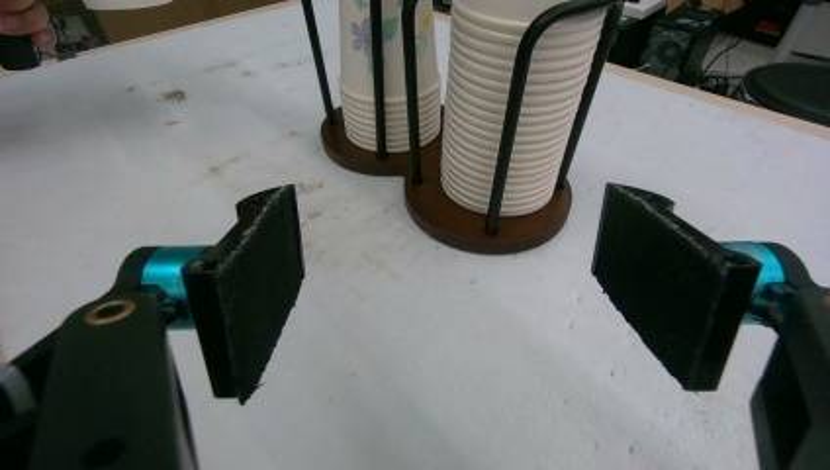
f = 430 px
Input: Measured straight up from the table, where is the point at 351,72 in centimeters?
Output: Roughly 6.5 cm
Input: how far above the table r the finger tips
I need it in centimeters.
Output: Roughly 9.6 cm
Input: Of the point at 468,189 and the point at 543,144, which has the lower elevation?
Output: The point at 468,189
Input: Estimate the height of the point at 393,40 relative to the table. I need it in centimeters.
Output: Roughly 8.8 cm
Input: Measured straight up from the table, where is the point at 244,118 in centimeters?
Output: Roughly 0.0 cm
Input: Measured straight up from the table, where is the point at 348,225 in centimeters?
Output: Roughly 0.0 cm
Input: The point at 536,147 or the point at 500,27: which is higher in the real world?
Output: The point at 500,27
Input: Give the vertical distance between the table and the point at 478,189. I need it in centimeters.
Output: Roughly 2.9 cm
